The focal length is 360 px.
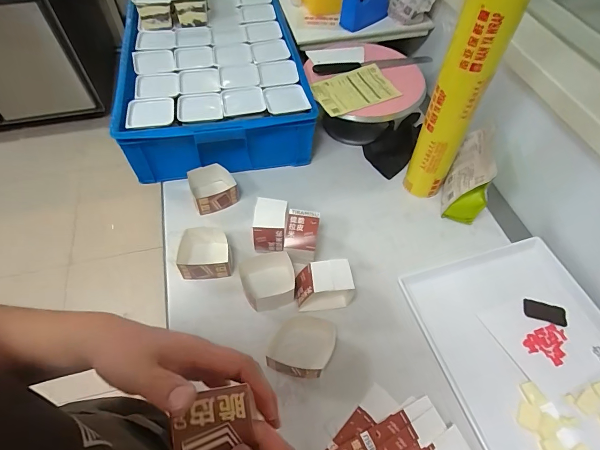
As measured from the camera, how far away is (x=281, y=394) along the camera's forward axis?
23.45 inches

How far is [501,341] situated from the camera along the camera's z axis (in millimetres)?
632

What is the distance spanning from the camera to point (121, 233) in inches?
80.11

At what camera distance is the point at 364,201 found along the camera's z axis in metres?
0.812

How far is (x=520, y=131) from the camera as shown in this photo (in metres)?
0.766

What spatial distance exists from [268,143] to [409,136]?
1.242ft

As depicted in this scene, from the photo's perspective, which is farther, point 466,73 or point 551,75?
point 551,75

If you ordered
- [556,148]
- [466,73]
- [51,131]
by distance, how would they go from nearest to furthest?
[466,73] → [556,148] → [51,131]

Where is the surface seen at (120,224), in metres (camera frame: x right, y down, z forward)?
(-1.020, -0.002, 2.038)

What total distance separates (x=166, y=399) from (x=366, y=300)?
0.492m

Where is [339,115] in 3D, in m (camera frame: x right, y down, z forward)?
(0.084, -0.236, 0.769)

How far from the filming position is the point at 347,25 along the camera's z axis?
37.53 inches

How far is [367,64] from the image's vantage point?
867 mm

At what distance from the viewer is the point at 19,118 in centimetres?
213.8

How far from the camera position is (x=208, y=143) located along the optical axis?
0.728 metres

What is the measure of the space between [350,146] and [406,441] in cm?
64.6

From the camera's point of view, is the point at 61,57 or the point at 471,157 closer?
the point at 471,157

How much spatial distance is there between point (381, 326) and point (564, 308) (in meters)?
0.340

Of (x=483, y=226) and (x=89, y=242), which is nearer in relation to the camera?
(x=483, y=226)

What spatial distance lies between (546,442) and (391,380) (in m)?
0.235

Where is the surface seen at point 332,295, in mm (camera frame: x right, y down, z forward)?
(63, 136, 687)

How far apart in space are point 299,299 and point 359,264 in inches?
5.63

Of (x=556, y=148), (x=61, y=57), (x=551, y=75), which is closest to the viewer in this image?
(x=551, y=75)
